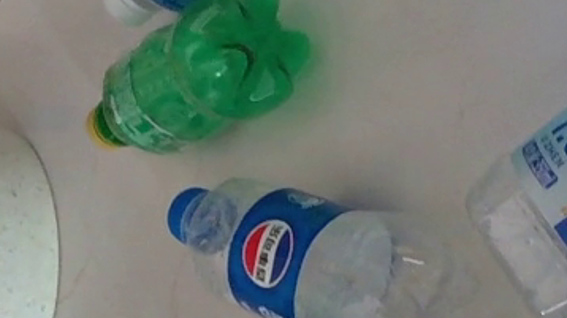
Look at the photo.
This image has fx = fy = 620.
- In this photo, which way must the Pepsi bottle at (309, 277) travel vertically to reach the green bottle at (205, 81): up or down? Answer in JSON.
- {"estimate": "up"}
- For a robot that picked up the Pepsi bottle at (309, 277), which way would it carry it to reach the green bottle at (205, 81), left or right in the frame? Answer in JSON.
- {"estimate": "left"}
- Is the green bottle at (205, 81) wider than 30 mm across? Answer in JSON.
- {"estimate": true}
